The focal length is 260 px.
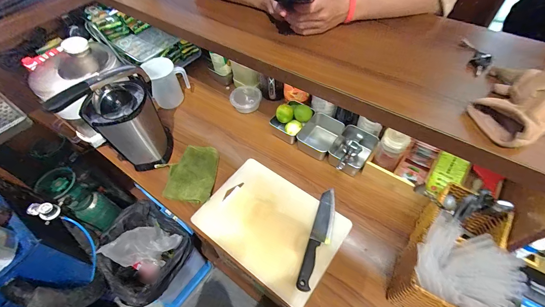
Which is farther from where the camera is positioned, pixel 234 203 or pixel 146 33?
pixel 146 33

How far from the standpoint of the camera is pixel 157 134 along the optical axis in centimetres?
75.7

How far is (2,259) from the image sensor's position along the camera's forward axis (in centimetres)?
79.8

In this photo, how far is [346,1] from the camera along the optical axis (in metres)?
0.558

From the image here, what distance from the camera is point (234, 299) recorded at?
1.320m

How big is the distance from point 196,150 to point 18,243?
25.45 inches

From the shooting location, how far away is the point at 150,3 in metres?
0.918

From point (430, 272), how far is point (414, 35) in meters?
0.494

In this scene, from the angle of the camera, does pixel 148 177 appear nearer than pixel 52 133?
Yes

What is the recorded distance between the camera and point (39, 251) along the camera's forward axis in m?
0.869

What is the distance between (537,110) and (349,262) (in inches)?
17.74

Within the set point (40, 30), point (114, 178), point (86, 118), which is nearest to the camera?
point (86, 118)

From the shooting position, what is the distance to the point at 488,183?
0.651 m

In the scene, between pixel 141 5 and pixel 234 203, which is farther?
pixel 141 5

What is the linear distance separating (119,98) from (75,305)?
2.440 feet

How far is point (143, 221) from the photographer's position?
118.1 centimetres

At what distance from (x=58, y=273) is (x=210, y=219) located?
695 millimetres

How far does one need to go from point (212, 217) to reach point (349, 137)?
0.477 metres

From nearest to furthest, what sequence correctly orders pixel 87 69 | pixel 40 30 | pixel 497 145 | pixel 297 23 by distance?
pixel 497 145 → pixel 297 23 → pixel 87 69 → pixel 40 30

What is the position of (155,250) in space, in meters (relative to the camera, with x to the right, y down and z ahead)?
(-0.469, 0.389, 1.047)

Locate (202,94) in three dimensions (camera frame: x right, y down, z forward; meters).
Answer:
(-0.276, -0.234, 1.024)

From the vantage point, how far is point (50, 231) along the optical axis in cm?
107.0

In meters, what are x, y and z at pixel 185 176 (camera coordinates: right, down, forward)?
(-0.247, 0.065, 0.739)
